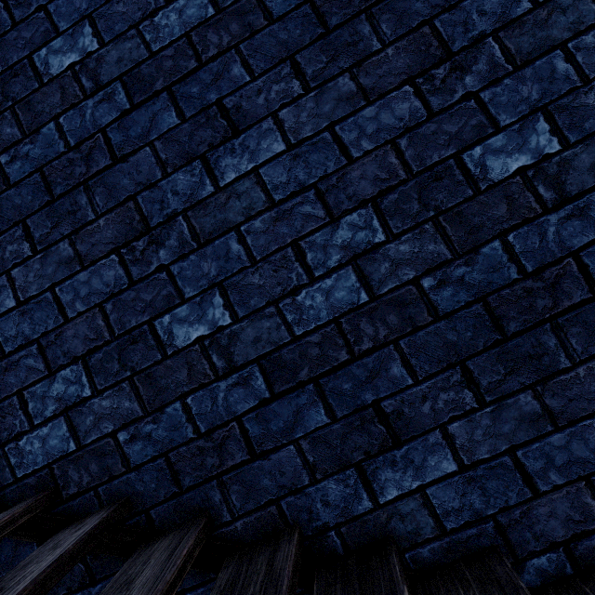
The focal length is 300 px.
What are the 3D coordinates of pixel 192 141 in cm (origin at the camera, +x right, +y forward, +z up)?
(-48, 137, 72)

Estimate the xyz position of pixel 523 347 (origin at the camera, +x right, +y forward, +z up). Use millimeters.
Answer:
(879, 1155, -193)

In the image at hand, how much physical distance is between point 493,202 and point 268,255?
3.08 ft

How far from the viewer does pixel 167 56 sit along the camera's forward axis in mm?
1403

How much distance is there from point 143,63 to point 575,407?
2.37 metres

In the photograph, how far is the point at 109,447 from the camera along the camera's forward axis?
136cm

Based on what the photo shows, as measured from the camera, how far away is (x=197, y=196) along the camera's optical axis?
53.4 inches

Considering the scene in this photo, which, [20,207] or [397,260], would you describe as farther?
[20,207]

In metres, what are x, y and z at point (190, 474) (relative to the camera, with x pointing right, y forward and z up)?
(-0.47, 1.31, -0.78)

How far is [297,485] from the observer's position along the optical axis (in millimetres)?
1244

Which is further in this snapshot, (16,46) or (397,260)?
(16,46)

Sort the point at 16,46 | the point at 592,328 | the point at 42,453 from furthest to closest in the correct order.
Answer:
the point at 16,46
the point at 42,453
the point at 592,328

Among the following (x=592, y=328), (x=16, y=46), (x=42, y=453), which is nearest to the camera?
(x=592, y=328)

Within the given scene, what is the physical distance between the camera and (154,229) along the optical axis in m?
1.38

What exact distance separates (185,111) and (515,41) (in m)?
1.42

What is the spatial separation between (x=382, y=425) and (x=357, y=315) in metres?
0.46

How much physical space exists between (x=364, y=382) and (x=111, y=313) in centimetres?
119

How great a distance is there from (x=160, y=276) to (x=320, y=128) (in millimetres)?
970

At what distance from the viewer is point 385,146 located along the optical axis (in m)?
1.26

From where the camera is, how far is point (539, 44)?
3.92 ft

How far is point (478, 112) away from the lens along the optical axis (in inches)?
47.8

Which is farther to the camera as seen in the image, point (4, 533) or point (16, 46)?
point (16, 46)

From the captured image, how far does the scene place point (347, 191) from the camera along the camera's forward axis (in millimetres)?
1269
